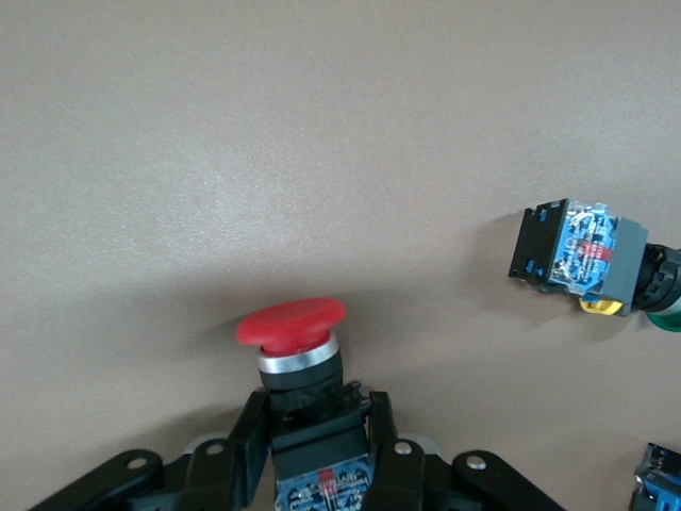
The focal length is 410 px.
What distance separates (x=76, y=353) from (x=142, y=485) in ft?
0.225

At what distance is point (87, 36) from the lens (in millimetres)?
146

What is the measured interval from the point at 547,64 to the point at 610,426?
0.556 feet

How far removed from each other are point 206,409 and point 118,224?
0.253ft

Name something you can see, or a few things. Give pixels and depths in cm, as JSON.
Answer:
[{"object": "red button", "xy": [293, 326], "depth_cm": 13.7}]

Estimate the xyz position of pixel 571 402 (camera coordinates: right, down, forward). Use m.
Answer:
(0.106, 0.066, 0.189)

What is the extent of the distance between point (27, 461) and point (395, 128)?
18.5 cm

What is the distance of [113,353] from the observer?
0.151 m

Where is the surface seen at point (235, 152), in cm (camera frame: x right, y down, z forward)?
(-4.1, -4.1, 15.7)

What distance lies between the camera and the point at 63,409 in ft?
0.487

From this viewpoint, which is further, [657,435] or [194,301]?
[657,435]

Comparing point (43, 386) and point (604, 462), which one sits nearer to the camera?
point (43, 386)

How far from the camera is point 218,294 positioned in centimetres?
15.7

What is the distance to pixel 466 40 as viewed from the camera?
172 mm

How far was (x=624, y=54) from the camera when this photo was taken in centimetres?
18.6

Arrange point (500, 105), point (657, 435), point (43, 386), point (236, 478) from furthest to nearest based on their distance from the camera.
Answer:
1. point (657, 435)
2. point (500, 105)
3. point (43, 386)
4. point (236, 478)

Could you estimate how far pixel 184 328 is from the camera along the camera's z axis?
0.155 m

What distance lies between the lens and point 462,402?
179mm
